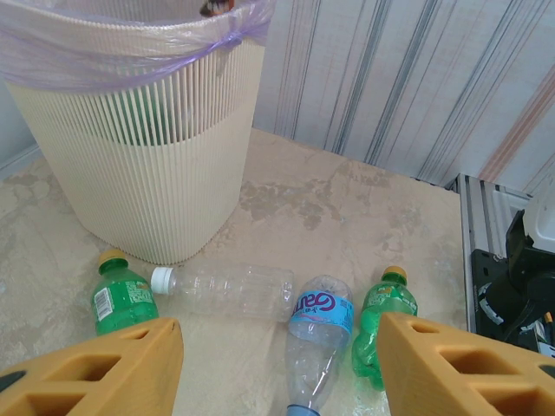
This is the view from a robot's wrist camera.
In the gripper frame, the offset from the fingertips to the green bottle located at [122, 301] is 0.155 m left, 0.164 m down and 0.192 m forward.
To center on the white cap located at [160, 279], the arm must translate left.
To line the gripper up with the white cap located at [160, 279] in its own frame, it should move 0.131 m left and 0.171 m down.
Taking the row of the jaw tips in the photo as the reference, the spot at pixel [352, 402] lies below it.
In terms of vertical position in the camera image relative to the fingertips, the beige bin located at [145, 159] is further up.
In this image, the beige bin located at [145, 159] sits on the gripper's left.
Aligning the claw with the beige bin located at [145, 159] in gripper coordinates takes 0.122 m left and 0.027 m down.
